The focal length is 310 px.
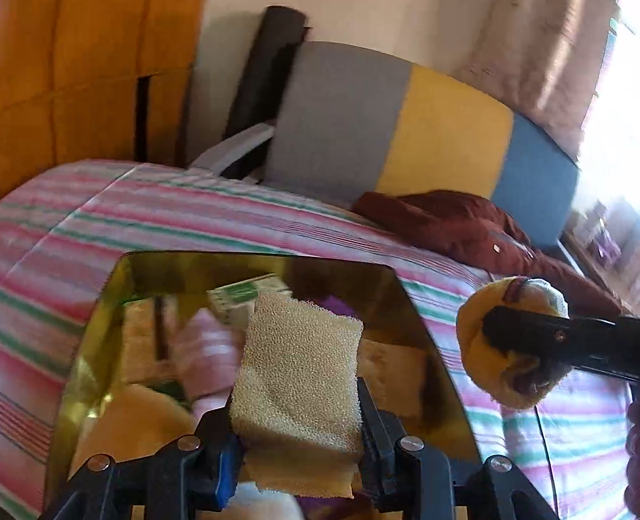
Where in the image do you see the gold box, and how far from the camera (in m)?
(106, 354), 0.197 m

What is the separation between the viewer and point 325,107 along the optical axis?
0.90 metres

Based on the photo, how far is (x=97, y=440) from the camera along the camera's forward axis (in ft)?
0.33

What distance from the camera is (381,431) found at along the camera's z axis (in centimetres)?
8.2

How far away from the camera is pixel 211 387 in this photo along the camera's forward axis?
16.8 centimetres

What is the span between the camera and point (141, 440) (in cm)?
10.6

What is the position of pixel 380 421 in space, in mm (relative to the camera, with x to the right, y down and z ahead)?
(20, 51, 87)

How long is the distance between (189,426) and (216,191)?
1.337 feet

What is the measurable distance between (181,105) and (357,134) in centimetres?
76.8

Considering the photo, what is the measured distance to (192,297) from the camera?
10.97 inches

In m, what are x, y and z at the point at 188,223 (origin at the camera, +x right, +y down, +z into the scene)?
(-0.174, -0.053, 0.382)

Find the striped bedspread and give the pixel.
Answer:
(32,255)

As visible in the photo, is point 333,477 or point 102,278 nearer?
point 333,477

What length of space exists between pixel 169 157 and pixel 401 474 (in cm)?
136.5

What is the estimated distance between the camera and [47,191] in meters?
0.38

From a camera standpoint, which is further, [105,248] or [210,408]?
[105,248]

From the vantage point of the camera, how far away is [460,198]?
1.881ft

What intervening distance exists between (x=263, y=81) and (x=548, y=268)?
39.19 inches

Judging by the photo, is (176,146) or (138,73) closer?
(138,73)

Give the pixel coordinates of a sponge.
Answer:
(301, 374)
